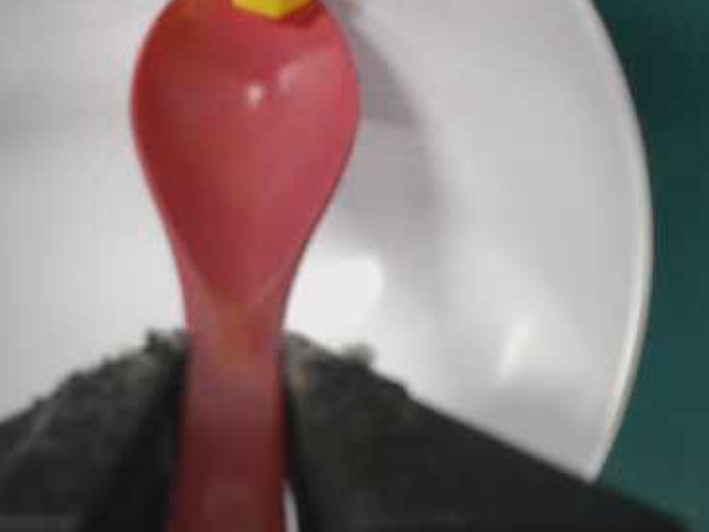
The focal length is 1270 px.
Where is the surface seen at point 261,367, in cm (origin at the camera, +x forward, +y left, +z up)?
(14.1, 1.0, -1.1)

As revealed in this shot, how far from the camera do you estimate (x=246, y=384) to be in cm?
13.9

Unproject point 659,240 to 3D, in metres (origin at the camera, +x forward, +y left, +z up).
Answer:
(0.261, -0.061, 0.005)

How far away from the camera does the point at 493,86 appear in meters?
0.21

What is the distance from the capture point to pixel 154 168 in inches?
6.24

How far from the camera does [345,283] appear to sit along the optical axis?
0.775 ft

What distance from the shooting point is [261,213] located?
0.514 feet

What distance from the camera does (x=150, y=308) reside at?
0.784 ft

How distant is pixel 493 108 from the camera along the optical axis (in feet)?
0.69

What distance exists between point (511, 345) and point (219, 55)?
2.88 inches

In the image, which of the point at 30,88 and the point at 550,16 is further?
the point at 30,88

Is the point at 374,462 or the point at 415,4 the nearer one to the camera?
the point at 374,462

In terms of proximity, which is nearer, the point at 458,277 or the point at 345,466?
the point at 345,466

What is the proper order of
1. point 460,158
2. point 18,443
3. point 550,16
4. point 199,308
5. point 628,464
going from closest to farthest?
point 18,443 < point 199,308 < point 550,16 < point 460,158 < point 628,464

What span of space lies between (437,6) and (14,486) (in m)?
0.14

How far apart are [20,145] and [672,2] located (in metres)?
0.13

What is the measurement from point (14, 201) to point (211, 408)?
0.11m

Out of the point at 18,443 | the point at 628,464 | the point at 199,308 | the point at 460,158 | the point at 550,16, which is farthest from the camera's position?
the point at 628,464

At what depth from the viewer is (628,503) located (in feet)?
0.33

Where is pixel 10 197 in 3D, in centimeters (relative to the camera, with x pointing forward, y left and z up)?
(23.3, 6.4, 1.3)

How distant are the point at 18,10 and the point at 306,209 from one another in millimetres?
90

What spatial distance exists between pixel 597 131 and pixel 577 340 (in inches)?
1.26

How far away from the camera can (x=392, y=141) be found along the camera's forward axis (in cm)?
22.7
